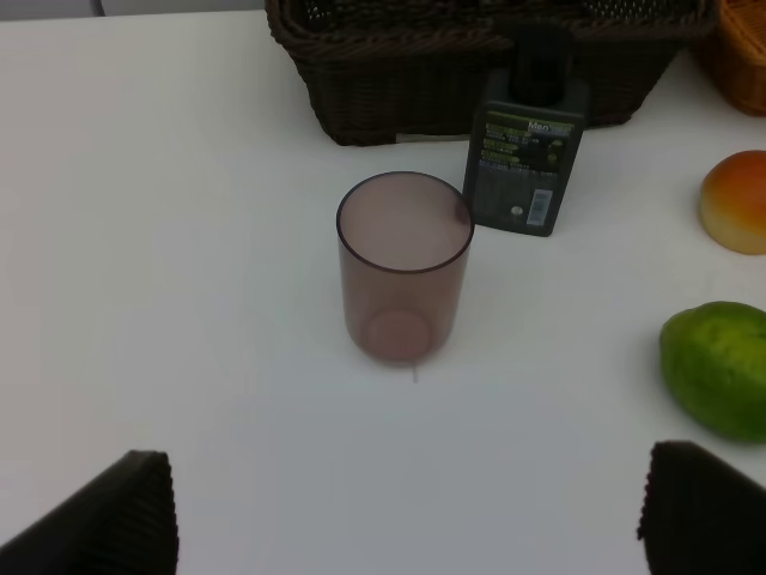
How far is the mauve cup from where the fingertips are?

27.4 cm

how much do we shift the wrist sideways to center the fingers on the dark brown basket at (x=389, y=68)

0.1 cm left

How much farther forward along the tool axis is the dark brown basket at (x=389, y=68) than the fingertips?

38.1 cm

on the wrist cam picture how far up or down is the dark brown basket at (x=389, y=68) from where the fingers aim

2.5 cm up

